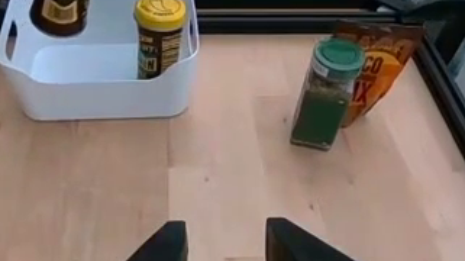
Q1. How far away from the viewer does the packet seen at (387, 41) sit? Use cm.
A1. The depth is 42.3 centimeters.

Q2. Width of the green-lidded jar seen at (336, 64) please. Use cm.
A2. I'd estimate 4.4 centimeters.

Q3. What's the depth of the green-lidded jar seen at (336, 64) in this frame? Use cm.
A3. That's 40.3 centimeters.

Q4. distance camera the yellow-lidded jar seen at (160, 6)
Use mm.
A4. I'd say 441 millimeters.

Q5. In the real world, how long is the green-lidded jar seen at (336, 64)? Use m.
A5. 0.110 meters end to end.

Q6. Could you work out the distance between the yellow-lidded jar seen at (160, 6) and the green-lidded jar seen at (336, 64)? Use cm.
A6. About 17.0 centimeters, straight-line.

